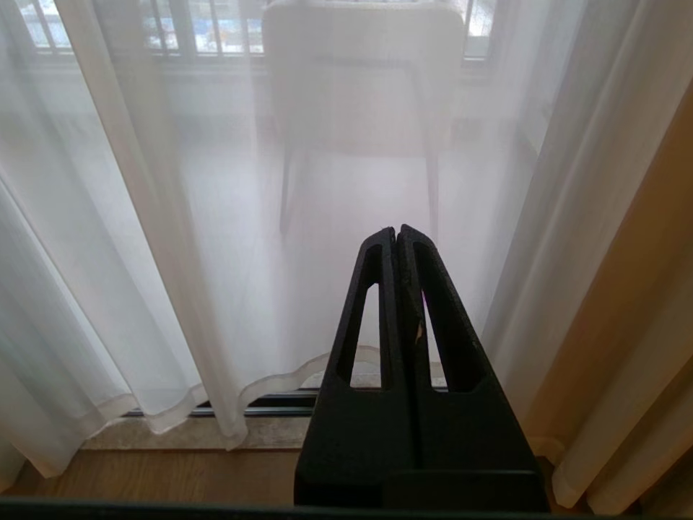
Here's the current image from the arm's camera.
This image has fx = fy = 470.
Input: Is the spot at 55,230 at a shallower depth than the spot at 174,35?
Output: No.
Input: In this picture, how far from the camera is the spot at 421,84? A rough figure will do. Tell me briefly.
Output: 0.62 meters or so.
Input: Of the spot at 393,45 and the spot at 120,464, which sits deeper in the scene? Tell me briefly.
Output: the spot at 120,464
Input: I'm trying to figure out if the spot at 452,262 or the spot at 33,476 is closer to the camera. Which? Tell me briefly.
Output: Should be the spot at 452,262.
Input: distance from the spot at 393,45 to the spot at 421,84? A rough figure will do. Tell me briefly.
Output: It's about 0.07 meters.
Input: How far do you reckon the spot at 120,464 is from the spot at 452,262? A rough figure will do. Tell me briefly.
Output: Somewhere around 0.90 meters.
